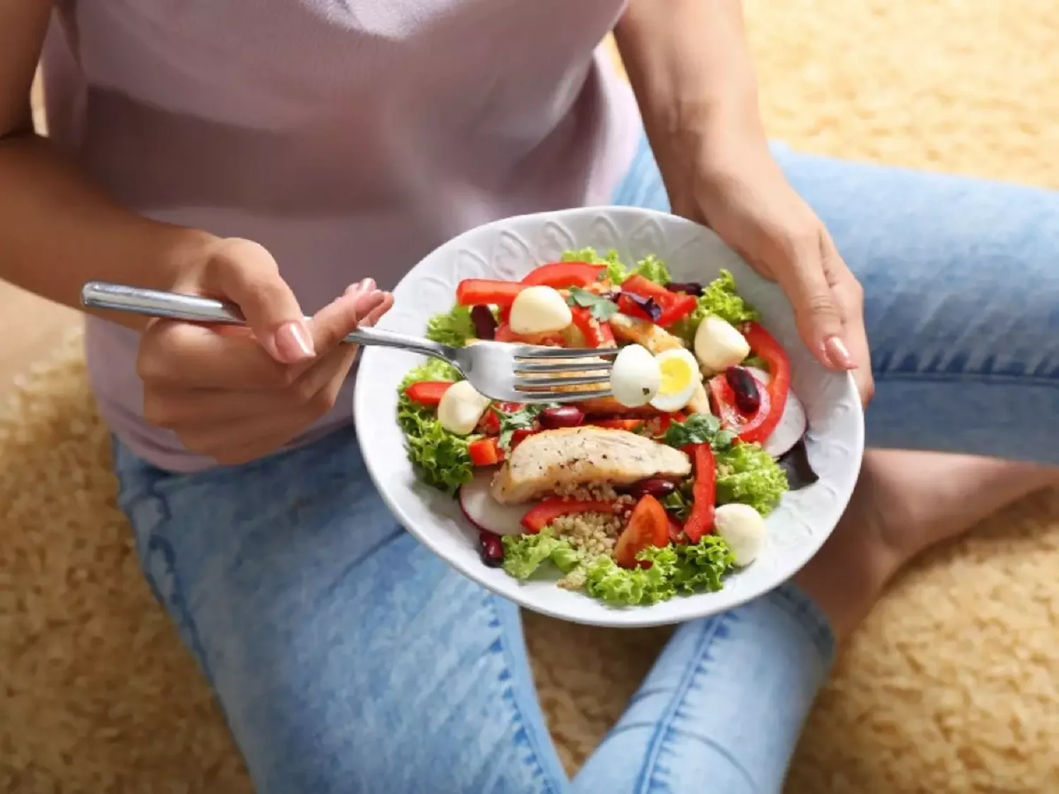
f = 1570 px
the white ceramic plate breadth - 205mm.
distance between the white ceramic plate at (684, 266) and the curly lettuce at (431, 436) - 143mm.
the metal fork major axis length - 212mm.
